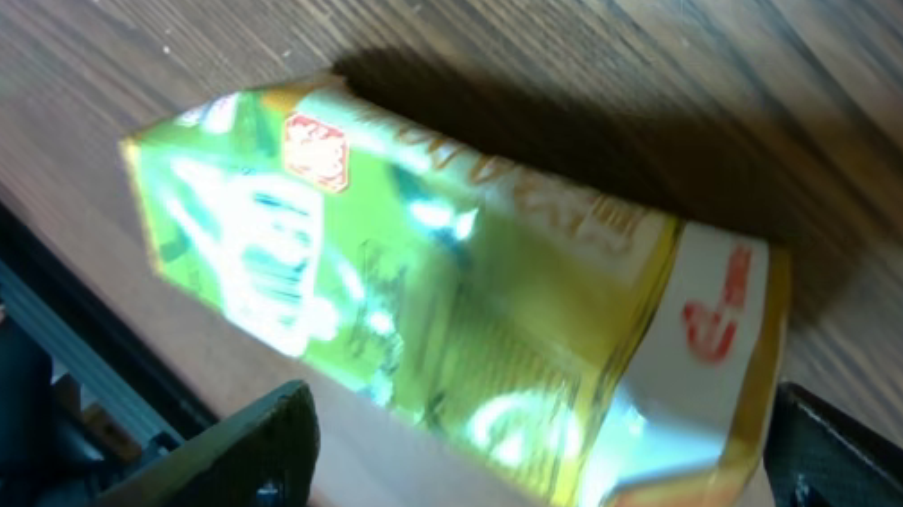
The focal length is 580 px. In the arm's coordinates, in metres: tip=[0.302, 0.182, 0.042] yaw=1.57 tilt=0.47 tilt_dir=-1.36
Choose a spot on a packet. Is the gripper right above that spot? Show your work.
Packet: at (552, 319)
Going straight down, the gripper lands at: (536, 415)
Gap right in the picture: about -0.001 m
Gap up in the picture: about 0.015 m
Picture right, in the arm's axes = (cos(yaw), sin(yaw)) = (cos(1.57), sin(1.57)) = (0.001, 1.000)
Picture up, in the arm's axes = (-sin(yaw), cos(yaw)) = (-1.000, 0.001)
Move = gap right * picture right + gap up * picture up = -0.001 * (0.001, 1.000) + 0.015 * (-1.000, 0.001) = (-0.015, -0.001) m
New position = tip + move = (0.302, 0.182) + (-0.015, -0.001) = (0.287, 0.181) m
Distance to move = sqrt((-0.015)^2 + (-0.001)^2) = 0.015 m
Lined up (within 0.02 m)? 0.015 < 0.02, so yes
